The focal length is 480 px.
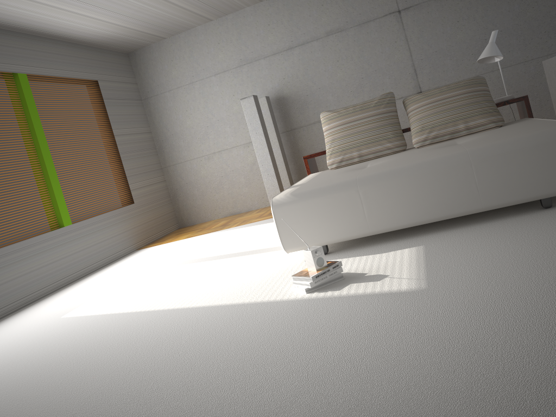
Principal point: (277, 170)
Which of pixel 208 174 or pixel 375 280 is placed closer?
pixel 375 280

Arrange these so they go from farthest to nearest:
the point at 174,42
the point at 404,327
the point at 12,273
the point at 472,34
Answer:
the point at 174,42
the point at 472,34
the point at 12,273
the point at 404,327

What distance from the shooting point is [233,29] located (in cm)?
768

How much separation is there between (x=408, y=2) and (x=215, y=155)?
3805 mm

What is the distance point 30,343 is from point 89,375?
4.27ft

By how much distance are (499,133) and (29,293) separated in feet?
16.0

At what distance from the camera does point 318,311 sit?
2506 millimetres

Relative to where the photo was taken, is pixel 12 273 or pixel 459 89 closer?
pixel 459 89

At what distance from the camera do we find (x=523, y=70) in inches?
261

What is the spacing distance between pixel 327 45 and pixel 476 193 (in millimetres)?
4607

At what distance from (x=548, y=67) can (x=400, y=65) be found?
202 centimetres

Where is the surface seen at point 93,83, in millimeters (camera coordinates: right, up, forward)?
(-2779, 1296, 7215)

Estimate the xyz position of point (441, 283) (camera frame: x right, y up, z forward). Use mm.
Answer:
(820, -568, 2413)

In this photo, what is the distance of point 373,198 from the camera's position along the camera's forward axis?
3407 mm

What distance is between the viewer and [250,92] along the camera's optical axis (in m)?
7.72

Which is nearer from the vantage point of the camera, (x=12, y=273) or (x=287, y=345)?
(x=287, y=345)

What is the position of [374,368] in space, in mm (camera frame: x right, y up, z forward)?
(355, -730, 1767)

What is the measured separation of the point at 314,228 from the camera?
3551mm

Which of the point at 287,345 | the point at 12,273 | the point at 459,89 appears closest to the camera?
the point at 287,345

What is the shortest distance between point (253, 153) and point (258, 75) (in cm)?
126

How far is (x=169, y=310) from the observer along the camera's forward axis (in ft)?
10.9

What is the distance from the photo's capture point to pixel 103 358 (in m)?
2.73

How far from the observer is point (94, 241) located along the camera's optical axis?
6.27 m
